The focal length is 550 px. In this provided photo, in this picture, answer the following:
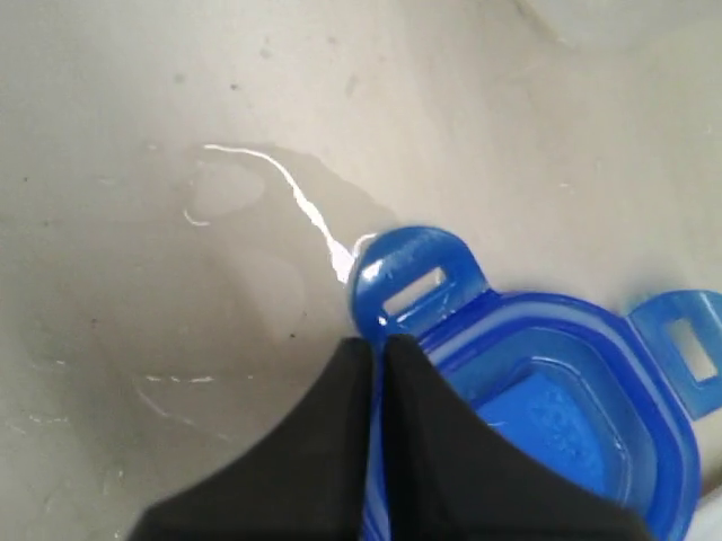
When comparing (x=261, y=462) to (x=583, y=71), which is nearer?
(x=261, y=462)

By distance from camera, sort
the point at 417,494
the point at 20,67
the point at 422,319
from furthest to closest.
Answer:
the point at 422,319
the point at 20,67
the point at 417,494

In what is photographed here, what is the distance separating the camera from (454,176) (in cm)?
13.5

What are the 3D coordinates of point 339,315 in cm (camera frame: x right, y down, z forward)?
(-0.5, 1.6, 13.2)

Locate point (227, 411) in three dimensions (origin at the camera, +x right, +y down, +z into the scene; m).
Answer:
(-0.030, 0.037, 0.128)

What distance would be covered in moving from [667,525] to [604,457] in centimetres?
2.4

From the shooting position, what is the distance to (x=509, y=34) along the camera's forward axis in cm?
13.5

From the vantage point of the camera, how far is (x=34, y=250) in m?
0.115

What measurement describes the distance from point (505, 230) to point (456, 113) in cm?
3.2

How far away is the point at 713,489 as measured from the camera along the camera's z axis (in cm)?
16.2

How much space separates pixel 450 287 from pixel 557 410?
0.042 metres

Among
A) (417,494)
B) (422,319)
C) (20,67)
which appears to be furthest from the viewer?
(422,319)

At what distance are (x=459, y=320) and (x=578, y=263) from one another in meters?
0.036

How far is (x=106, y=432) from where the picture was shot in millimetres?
122

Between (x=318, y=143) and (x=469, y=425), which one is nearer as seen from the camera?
(x=469, y=425)

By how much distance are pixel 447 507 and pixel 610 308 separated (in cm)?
11.0

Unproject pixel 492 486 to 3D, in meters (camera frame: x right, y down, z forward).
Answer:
(0.015, 0.026, 0.062)

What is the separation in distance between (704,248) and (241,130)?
0.127 metres

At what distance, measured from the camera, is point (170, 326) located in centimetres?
12.3

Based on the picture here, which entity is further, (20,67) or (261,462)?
(20,67)

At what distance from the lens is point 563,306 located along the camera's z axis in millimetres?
141

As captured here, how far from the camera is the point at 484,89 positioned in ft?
0.443

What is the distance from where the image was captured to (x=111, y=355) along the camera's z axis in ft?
0.397
